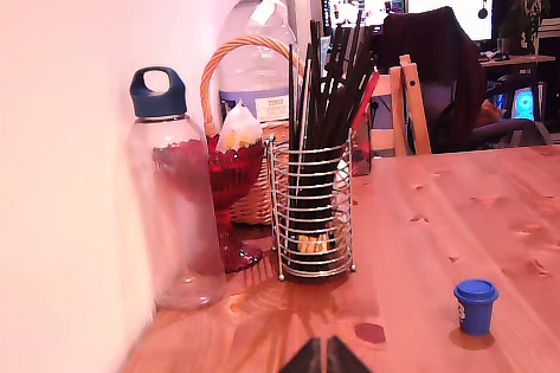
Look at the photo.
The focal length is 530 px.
<question>Tell me the distance from the viewpoint to the blue coffee capsule. Measure in inches.</question>
<answer>19.3</answer>
<question>How long is the blue coffee capsule please? Measure in inches.</question>
<answer>2.2</answer>
